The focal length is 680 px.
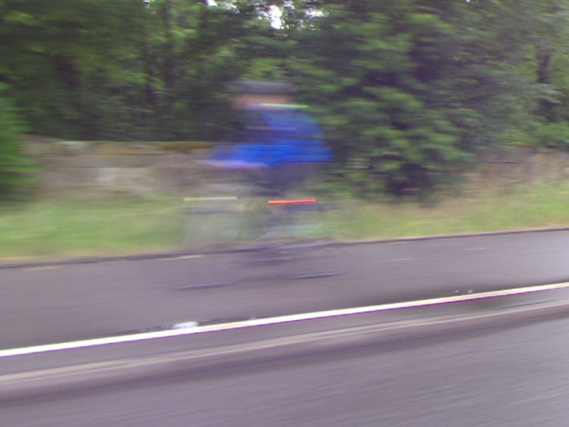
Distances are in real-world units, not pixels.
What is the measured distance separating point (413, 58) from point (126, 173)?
5.31 metres

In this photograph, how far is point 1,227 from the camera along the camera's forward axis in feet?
26.3

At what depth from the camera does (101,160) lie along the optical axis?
40.3 ft

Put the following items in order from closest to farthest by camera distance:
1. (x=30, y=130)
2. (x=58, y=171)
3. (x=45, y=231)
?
(x=45, y=231) < (x=58, y=171) < (x=30, y=130)

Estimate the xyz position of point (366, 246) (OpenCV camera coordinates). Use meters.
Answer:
(0.89, 0.34, 7.22)

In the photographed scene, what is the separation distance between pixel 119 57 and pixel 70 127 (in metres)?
1.67

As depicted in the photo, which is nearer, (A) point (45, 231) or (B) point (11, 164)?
(A) point (45, 231)

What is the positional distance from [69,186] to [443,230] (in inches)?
256

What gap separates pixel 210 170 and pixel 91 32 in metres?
4.56

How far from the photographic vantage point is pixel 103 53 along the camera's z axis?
1322 centimetres

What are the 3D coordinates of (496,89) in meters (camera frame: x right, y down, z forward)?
(3.86, -2.16, 11.89)

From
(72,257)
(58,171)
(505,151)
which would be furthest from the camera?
(505,151)

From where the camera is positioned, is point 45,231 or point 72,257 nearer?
point 72,257

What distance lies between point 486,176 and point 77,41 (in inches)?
349

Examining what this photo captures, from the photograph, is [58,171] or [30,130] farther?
[30,130]

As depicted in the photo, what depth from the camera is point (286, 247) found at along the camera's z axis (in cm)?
673

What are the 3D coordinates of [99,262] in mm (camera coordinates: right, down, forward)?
(-1770, 437, 7229)

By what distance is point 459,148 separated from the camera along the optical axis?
11.7 metres

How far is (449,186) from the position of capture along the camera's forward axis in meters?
12.6

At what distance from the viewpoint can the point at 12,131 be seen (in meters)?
10.8

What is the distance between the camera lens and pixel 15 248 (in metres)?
7.56

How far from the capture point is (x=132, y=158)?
12.5m

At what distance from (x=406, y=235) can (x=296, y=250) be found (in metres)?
2.24
